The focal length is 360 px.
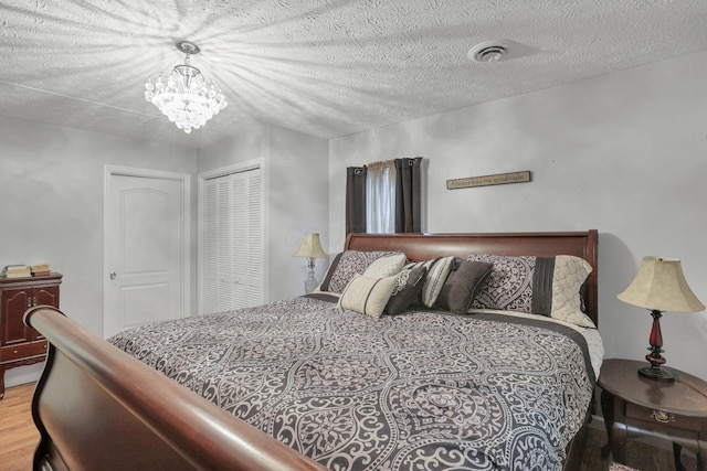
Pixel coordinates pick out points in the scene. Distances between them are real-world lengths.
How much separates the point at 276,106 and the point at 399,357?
2382 millimetres

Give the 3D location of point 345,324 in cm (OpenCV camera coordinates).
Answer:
(-4, 48, 195)

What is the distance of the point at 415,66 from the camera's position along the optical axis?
231 centimetres

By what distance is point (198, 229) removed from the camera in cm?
448

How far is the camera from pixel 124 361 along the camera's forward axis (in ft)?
3.36

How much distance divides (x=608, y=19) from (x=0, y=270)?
15.7 feet

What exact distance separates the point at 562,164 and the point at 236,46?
7.56 feet

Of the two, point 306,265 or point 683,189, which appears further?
point 306,265

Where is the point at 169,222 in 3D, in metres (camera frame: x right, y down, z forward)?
(-2.20, -0.16, 4.31)

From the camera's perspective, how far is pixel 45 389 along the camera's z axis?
161 cm

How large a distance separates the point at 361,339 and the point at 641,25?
2.14 meters

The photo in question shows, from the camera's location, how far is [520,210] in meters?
2.76

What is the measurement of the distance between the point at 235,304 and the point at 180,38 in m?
2.69

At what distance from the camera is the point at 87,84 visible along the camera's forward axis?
258 centimetres

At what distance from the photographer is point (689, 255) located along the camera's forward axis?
213 centimetres

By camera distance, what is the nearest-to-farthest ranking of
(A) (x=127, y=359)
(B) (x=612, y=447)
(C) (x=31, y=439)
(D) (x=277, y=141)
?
(A) (x=127, y=359) < (B) (x=612, y=447) < (C) (x=31, y=439) < (D) (x=277, y=141)

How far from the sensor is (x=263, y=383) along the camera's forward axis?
3.76 feet

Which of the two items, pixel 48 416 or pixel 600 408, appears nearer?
pixel 48 416

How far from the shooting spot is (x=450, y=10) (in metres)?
1.74

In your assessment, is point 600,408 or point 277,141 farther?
point 277,141

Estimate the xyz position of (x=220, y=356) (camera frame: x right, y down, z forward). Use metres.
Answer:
(-0.52, 0.47, 1.40)

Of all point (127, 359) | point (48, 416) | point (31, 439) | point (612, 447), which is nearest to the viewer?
point (127, 359)

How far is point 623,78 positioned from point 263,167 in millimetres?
2925
